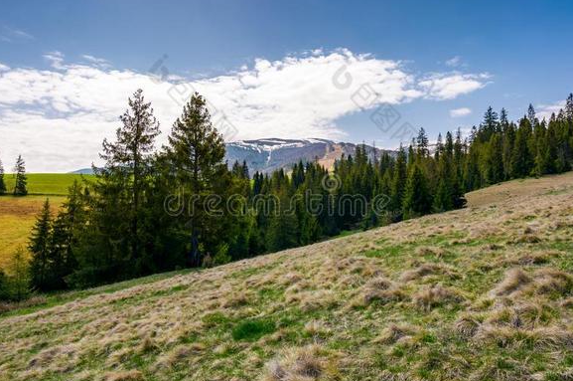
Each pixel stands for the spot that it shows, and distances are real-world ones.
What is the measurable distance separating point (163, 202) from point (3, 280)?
16.6 meters

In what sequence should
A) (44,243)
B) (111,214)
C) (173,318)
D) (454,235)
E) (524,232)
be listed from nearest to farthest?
(173,318) < (524,232) < (454,235) < (111,214) < (44,243)

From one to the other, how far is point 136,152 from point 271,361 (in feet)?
96.0

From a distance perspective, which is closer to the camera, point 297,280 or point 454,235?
point 297,280

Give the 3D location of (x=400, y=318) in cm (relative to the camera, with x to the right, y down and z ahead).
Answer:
(257, 289, 770)

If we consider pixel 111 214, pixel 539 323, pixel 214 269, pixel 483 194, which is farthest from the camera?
pixel 483 194

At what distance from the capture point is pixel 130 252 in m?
31.4

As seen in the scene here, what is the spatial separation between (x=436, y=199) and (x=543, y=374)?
60.2 m

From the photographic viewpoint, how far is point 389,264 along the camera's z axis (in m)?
12.6

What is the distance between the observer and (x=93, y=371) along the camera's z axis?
27.4 ft

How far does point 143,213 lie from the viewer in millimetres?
30913

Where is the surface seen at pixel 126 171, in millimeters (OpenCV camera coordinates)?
(-14948, -1749, 31373)

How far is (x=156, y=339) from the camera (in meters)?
9.36

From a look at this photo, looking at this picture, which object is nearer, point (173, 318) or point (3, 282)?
point (173, 318)

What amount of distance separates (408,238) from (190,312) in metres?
11.1

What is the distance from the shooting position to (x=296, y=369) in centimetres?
603

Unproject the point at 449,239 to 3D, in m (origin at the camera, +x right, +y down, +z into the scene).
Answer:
(7.15, 2.14, 15.02)

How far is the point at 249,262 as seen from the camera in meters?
22.7

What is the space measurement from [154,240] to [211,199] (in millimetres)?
6893

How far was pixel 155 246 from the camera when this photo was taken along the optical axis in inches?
1266

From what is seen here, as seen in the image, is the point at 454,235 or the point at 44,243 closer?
the point at 454,235

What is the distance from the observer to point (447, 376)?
17.2ft

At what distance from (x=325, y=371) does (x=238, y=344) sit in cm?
290
